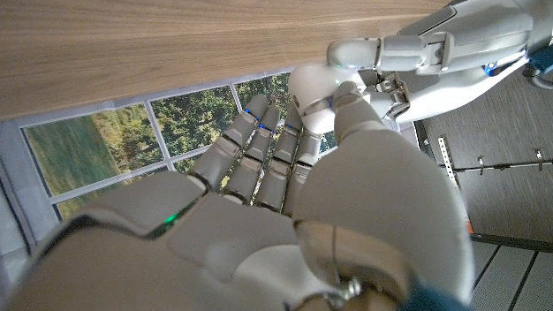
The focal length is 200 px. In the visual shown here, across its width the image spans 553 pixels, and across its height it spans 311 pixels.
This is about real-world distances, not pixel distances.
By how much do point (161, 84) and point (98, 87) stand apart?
0.10m

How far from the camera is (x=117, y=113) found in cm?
41.9

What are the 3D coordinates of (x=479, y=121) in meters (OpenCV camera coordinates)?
(1.552, -0.239, 1.475)

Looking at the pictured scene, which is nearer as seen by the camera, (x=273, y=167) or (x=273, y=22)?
(x=273, y=167)

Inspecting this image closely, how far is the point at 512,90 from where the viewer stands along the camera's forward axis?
1285 millimetres

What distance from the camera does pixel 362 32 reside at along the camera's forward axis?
1.927ft

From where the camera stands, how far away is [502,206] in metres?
1.50

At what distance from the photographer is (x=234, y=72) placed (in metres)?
0.51

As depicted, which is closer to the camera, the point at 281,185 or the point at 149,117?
the point at 281,185

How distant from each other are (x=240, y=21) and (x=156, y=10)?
130mm

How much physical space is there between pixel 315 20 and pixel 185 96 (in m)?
0.34

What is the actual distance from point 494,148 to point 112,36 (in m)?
2.20

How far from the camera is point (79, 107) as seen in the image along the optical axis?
1.290ft

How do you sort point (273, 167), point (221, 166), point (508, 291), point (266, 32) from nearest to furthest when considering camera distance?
point (221, 166), point (273, 167), point (266, 32), point (508, 291)

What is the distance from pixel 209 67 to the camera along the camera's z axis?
44.3 cm

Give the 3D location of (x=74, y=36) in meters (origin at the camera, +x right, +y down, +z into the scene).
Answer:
(-0.255, -0.139, 0.261)

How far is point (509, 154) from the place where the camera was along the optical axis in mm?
1379

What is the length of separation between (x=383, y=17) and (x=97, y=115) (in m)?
0.73

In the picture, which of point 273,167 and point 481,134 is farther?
point 481,134

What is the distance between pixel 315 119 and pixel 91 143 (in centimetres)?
46.7

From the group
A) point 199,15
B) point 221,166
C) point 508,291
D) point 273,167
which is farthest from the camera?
point 508,291

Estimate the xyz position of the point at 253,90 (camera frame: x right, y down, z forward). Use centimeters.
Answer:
(-6.4, -16.4, 54.9)

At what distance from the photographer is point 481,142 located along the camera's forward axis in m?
1.50
